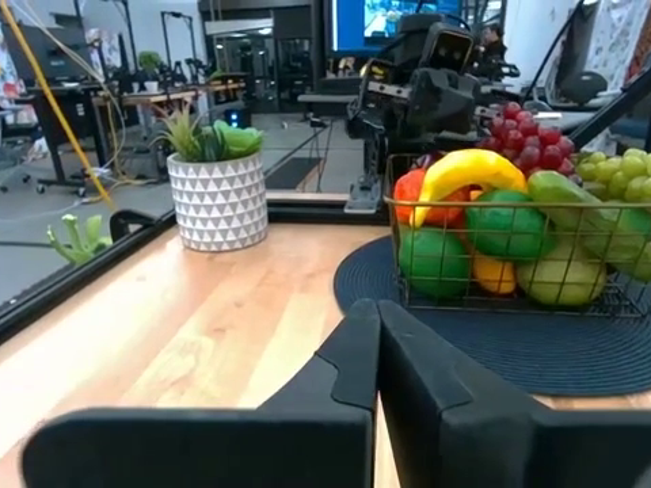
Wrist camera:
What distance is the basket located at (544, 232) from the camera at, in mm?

384 millimetres

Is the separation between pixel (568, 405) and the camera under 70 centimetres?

yes

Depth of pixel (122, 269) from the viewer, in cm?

57.1 centimetres

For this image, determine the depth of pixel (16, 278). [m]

2.547 metres

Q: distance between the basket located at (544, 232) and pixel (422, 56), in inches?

10.8 inches

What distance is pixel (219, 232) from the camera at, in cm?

60.4 centimetres

